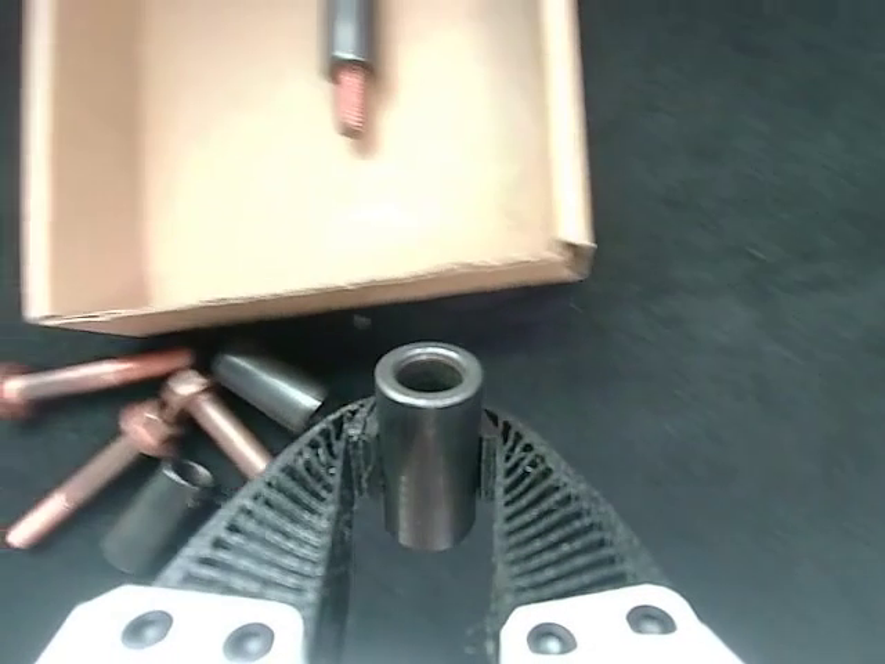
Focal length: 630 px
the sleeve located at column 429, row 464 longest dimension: 4.2 cm.
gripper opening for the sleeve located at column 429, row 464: 1.9 cm.
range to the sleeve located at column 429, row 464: 11.2 cm.
